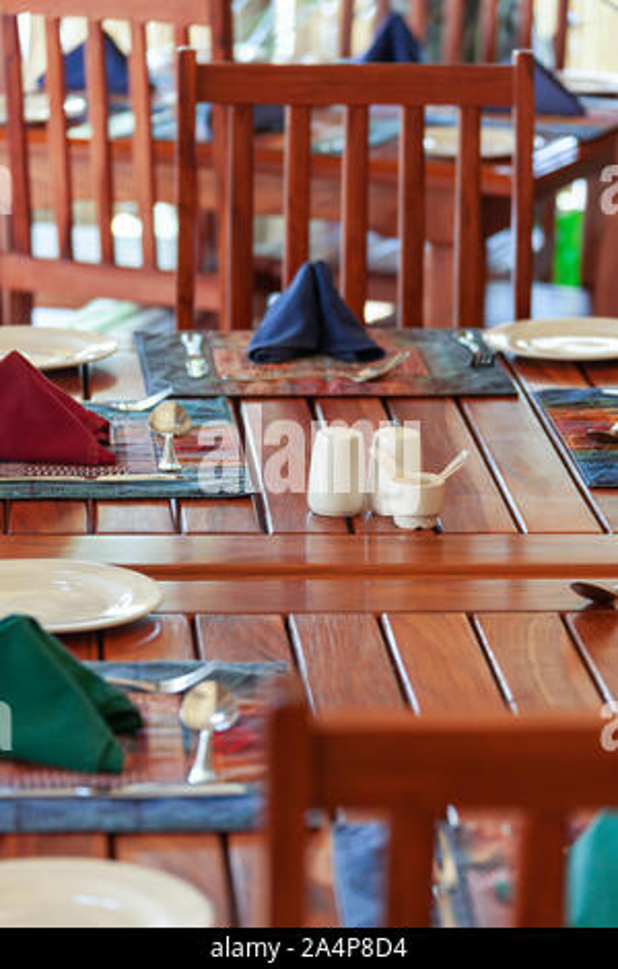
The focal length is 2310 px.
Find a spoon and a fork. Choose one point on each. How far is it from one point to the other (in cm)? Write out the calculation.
Spoon: at (207, 722), depth ≈ 213.0 cm
Fork: at (161, 685), depth ≈ 219.7 cm
Gap in the image plane ≈ 5.4 cm
Depth gap = 219.7 − 213.0 = 6.7 cm
Distance = √(gap in the image plane² + depth gap²) = √(5.4² + 6.7²) = 8.6 cm
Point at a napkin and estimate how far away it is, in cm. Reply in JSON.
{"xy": [312, 322], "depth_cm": 298.6}
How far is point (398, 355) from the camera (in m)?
3.007
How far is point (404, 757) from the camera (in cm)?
169.3
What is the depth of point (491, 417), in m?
2.830
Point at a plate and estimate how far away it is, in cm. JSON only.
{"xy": [452, 141], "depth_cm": 396.7}
